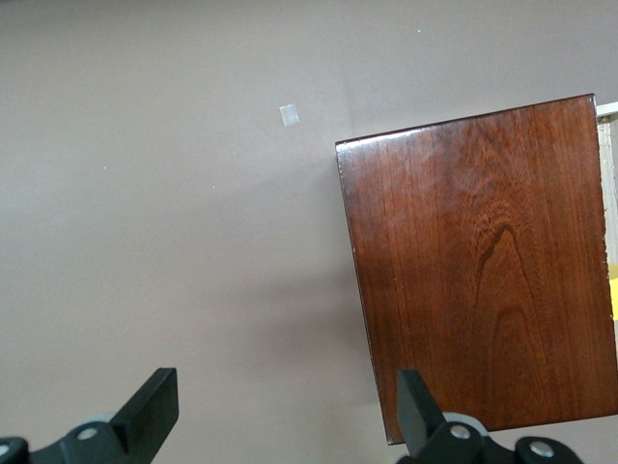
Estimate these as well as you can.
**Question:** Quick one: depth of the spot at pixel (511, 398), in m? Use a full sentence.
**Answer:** The estimated depth of the spot at pixel (511, 398) from the camera is 0.407 meters.

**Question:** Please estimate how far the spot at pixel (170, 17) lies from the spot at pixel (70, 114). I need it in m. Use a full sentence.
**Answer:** The straight-line distance between the spot at pixel (170, 17) and the spot at pixel (70, 114) is 0.221 meters.

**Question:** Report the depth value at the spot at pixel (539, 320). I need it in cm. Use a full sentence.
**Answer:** The spot at pixel (539, 320) is at a depth of 39.3 centimeters.

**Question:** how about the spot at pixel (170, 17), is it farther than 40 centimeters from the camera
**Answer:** yes

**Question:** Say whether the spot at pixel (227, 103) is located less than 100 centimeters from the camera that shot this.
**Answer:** yes

